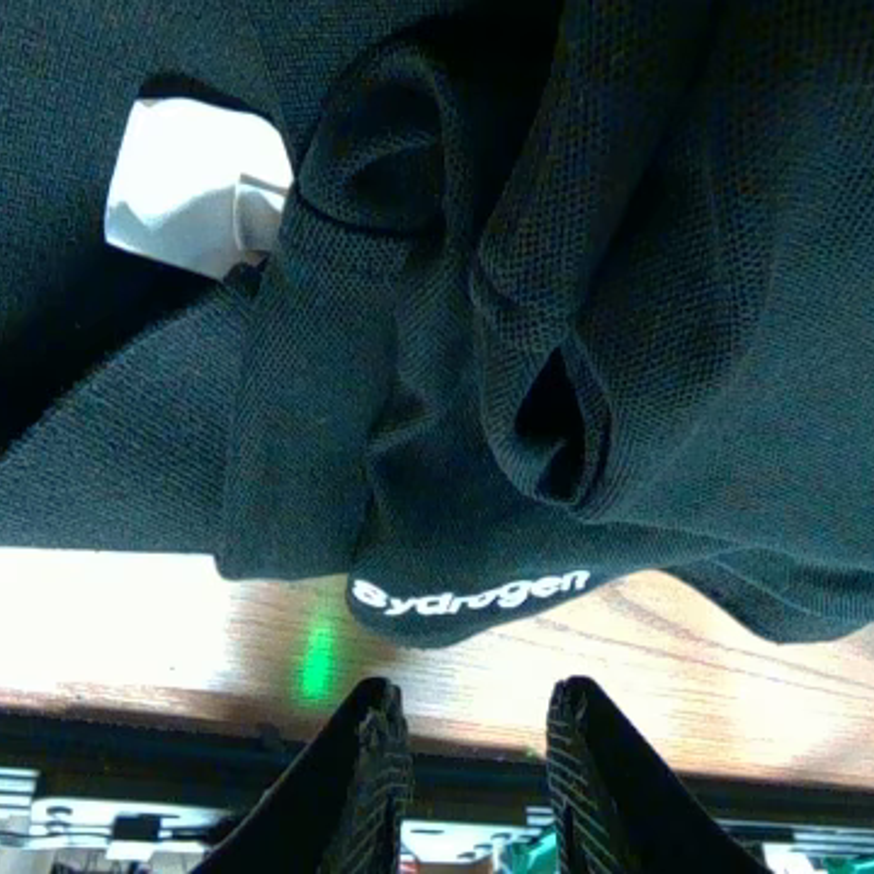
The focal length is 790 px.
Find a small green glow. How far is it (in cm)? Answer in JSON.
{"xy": [319, 676], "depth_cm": 27.7}
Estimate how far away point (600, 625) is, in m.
0.258
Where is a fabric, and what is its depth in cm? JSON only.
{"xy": [761, 193], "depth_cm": 9.6}
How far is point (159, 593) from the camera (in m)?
0.228
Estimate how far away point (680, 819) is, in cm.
6.0
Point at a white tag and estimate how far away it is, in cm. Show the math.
Pixel: (200, 178)
Edge pixels: (118, 165), (279, 209)
Size in the image = sqrt((279 - 118)^2 + (209 - 165)^2) = 167 px
Actual size ≈ 2.5 cm
Distance = focal length * actual size / size in the image = 790 * 2.5 / 167 = 11.8 cm
